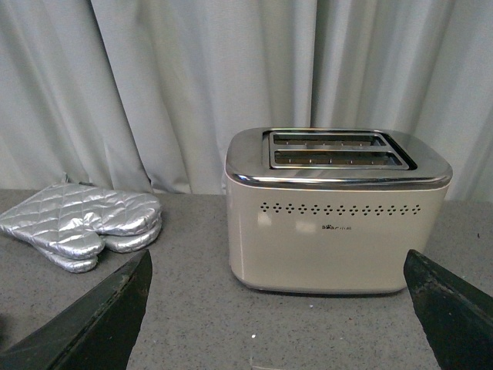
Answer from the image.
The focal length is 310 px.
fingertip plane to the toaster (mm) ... 191
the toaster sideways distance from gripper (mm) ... right by 79
